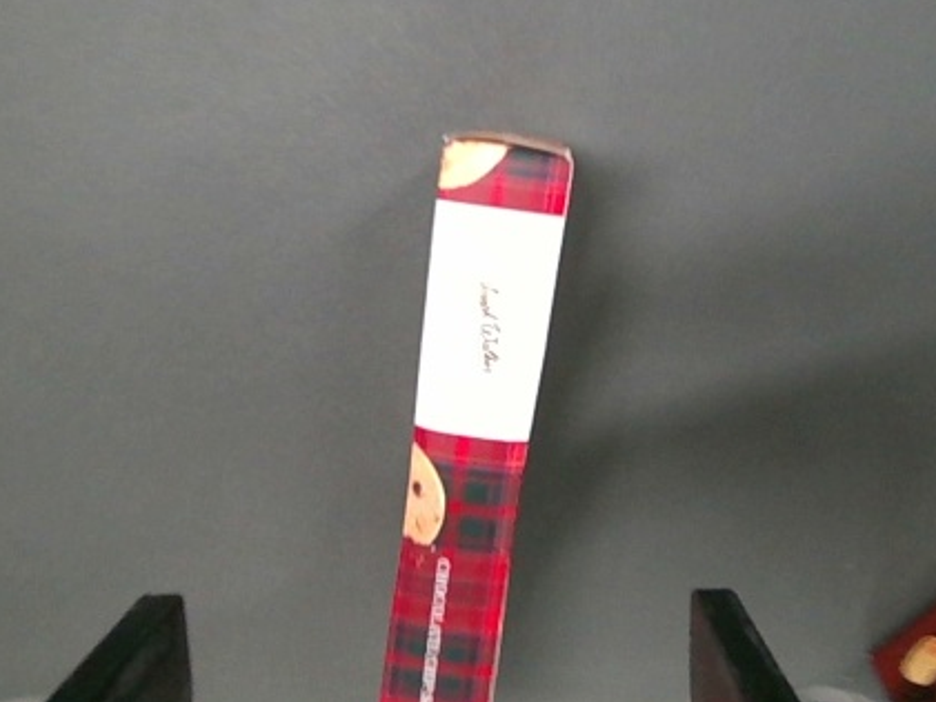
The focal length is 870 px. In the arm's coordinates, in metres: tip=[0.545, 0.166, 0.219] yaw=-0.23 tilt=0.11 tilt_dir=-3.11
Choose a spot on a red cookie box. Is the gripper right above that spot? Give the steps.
Red cookie box: pixel (474, 469)
Going straight down, the gripper lands at: (488, 423)
Error right in the picture ~ -0.005 m
Error up in the picture ~ -0.014 m
Picture right, in the arm's axes = (cos(yaw), sin(yaw)) = (cos(-0.23), sin(-0.23)) = (0.974, -0.228)
Picture up, in the arm's axes = (-sin(yaw), cos(yaw)) = (0.228, 0.974)
Move = error right * picture right + error up * picture up = -0.005 * (0.974, -0.228) + (-0.014) * (0.228, 0.974) = (-0.008, -0.012) m
Goal = tip + move = (0.545, 0.166) + (-0.008, -0.012) = (0.537, 0.154) m
Distance to move = sqrt((-0.008)**2 + (-0.012)**2) = 0.014 m
Lined up (within 0.02 m)? 0.014 < 0.02, so yes
